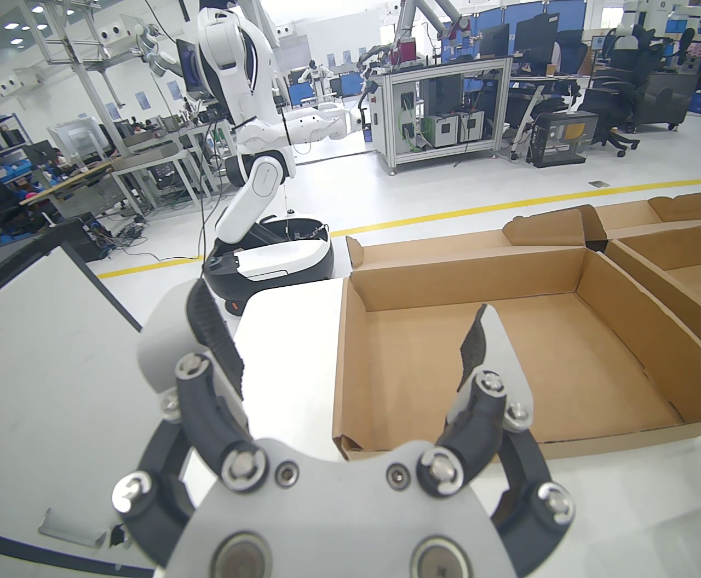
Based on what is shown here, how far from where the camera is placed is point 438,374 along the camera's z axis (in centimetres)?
29.3

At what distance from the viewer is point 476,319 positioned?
111mm

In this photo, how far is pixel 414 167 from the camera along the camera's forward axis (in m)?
2.947

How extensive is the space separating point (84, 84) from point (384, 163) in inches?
143.84

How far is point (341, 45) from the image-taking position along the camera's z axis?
13.132 feet

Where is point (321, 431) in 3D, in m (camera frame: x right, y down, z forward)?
(-0.021, 0.152, 0.284)

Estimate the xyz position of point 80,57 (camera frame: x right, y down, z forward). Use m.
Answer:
(-2.897, -2.612, 2.495)

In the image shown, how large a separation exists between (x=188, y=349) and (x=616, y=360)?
1.299 ft

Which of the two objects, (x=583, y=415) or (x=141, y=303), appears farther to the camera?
(x=141, y=303)

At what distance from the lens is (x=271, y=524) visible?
0.050 meters

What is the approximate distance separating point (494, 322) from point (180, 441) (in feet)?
0.390

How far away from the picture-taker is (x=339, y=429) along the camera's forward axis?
0.203m

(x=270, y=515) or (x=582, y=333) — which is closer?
(x=270, y=515)

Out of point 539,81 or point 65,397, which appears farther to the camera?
point 539,81

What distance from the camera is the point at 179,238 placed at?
2.603 m

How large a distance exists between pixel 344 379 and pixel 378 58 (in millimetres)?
4608

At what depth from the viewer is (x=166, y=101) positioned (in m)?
3.924

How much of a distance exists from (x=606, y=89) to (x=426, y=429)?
3895mm

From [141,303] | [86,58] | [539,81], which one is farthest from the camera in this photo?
[86,58]

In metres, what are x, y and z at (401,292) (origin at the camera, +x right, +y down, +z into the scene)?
(0.086, -0.001, 0.373)

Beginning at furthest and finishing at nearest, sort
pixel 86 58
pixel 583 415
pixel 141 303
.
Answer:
pixel 86 58 → pixel 141 303 → pixel 583 415

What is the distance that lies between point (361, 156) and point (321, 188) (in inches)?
40.84

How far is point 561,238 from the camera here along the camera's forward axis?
357mm
